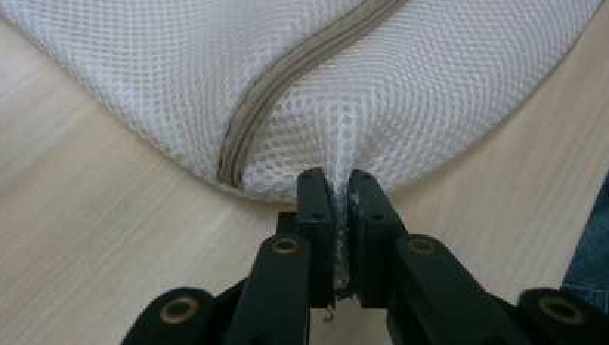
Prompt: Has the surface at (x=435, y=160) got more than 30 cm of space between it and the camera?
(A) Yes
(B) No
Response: B

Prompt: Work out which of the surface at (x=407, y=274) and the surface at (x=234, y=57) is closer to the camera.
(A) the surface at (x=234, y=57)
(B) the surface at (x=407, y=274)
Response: B

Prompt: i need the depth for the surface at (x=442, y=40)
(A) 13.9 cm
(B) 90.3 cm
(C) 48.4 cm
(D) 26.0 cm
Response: A

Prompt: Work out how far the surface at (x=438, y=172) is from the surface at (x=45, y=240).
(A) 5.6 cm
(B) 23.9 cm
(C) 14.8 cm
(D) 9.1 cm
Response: C

